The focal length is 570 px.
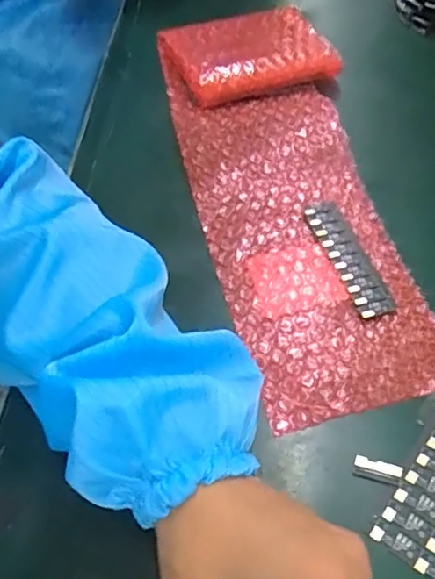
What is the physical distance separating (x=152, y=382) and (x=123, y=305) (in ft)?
0.125

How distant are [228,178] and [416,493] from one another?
9.76 inches

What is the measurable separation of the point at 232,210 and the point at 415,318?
0.144m

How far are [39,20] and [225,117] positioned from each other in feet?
1.321

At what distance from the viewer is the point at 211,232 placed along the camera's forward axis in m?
0.388

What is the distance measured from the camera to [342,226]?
0.383m

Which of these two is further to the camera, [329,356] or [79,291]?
[329,356]

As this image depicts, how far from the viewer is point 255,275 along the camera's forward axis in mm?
366

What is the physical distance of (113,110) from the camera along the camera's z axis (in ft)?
1.628

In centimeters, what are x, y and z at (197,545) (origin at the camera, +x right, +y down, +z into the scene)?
(-0.8, 9.8, 21.0)

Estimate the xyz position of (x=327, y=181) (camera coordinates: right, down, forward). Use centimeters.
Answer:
(8.1, -7.7, 41.6)

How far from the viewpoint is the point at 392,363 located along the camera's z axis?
320mm

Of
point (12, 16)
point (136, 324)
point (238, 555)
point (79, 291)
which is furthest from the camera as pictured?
point (12, 16)

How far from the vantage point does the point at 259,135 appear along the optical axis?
427 millimetres

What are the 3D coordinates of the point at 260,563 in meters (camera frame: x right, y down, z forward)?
(0.016, 0.100, 0.198)

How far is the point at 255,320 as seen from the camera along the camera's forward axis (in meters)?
0.347

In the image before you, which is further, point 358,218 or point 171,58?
point 171,58

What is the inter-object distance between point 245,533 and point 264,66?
376 millimetres

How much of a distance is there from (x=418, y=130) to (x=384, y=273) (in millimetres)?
255

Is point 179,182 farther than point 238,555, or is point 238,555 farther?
point 179,182

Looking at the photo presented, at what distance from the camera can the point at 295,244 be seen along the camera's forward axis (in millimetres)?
380

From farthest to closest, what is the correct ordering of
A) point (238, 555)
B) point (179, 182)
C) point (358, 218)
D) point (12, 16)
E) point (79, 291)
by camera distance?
point (12, 16)
point (179, 182)
point (358, 218)
point (79, 291)
point (238, 555)

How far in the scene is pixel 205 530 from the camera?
0.212 m
